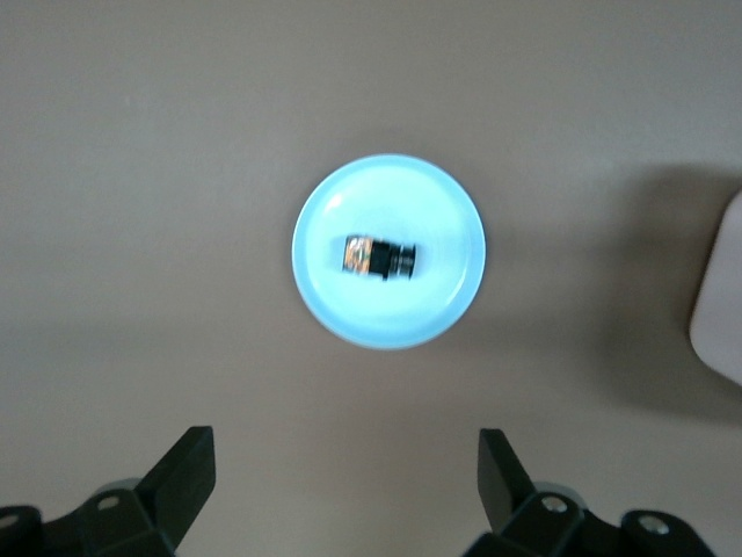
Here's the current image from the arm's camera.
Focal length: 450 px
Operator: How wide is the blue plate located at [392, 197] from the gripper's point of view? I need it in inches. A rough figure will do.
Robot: 7 in.
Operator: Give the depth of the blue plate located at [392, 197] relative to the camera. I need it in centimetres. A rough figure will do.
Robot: 43 cm.
